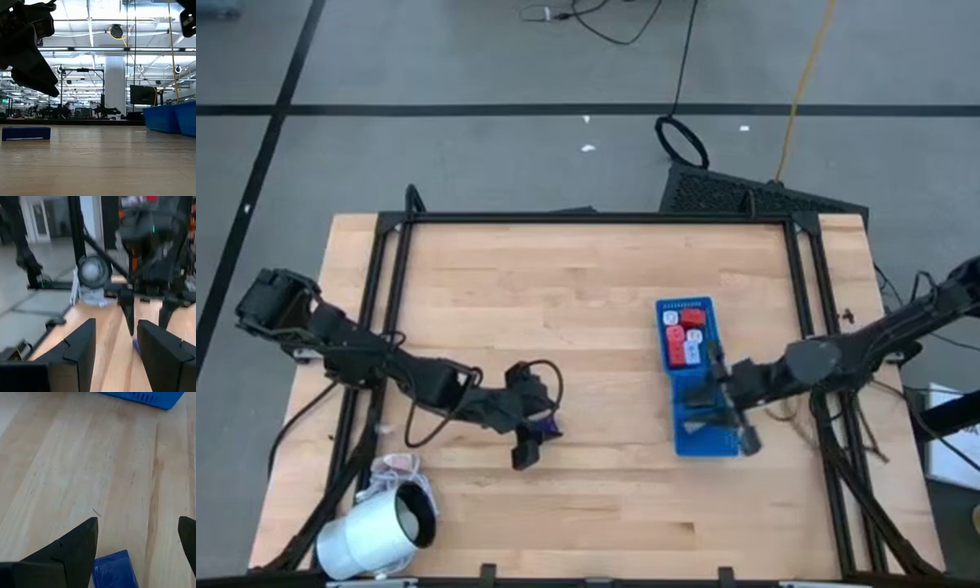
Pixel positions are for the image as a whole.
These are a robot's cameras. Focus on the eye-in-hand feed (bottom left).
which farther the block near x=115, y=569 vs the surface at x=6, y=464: the surface at x=6, y=464
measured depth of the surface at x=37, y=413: 9.5 inches
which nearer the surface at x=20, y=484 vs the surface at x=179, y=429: the surface at x=20, y=484
